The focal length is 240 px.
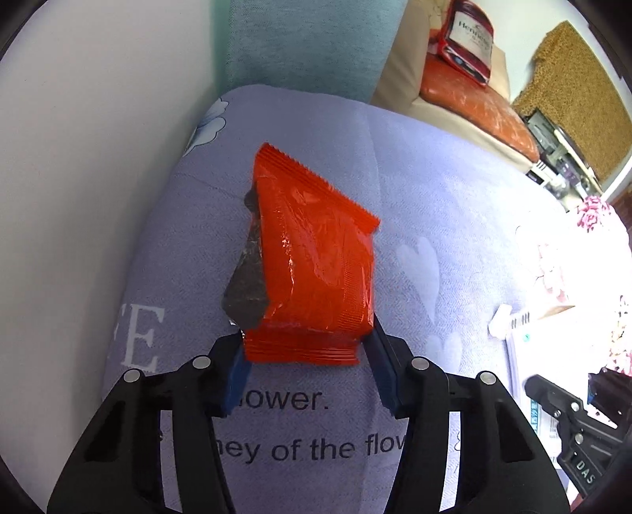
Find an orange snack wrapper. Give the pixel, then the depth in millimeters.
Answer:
[316,260], 100 millimeters

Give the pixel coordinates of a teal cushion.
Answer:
(307, 40)

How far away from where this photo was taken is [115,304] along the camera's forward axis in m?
0.119

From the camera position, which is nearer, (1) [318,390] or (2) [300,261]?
(2) [300,261]

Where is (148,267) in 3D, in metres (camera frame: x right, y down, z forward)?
(-0.100, 0.006, 0.127)

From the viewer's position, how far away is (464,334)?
14.1 cm

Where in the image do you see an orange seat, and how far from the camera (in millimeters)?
[473,98], 567 millimeters

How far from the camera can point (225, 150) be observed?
0.169 metres

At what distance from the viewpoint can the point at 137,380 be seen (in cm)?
6.1

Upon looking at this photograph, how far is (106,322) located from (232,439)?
10.4 cm

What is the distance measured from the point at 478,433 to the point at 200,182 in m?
0.200

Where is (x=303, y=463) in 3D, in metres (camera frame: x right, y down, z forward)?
(-0.003, 0.113, 0.098)

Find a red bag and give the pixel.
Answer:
(469, 40)

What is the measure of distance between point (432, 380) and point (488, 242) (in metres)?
0.175

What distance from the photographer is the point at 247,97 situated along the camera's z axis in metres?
0.202

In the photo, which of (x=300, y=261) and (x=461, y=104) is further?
(x=461, y=104)

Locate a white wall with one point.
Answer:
(87, 158)

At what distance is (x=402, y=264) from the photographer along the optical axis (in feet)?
0.501

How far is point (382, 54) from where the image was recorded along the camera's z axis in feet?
0.763

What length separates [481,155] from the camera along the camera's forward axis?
23.7cm

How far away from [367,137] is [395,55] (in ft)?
1.883

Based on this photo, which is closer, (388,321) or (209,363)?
(209,363)
